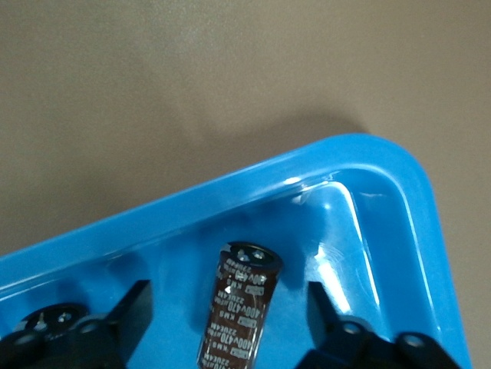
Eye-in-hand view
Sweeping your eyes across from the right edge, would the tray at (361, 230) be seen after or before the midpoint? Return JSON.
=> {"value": "before"}
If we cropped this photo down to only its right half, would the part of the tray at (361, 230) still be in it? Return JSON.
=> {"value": "yes"}
